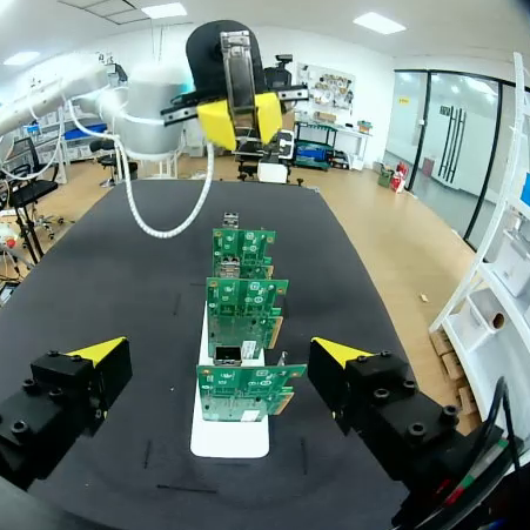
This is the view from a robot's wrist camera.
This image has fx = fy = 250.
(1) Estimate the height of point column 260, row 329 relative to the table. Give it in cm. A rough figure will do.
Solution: roughly 8 cm
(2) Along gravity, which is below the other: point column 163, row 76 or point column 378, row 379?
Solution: point column 378, row 379
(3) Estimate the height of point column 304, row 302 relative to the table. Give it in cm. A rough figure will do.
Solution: roughly 0 cm
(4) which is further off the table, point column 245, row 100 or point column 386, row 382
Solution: point column 245, row 100
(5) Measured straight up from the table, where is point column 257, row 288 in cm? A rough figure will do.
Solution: roughly 14 cm
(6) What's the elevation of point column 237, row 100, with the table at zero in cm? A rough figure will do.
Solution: roughly 27 cm
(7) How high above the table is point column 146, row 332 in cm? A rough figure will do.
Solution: roughly 0 cm
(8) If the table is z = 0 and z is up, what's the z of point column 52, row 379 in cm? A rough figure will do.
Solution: roughly 21 cm
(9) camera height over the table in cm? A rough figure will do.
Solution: roughly 27 cm
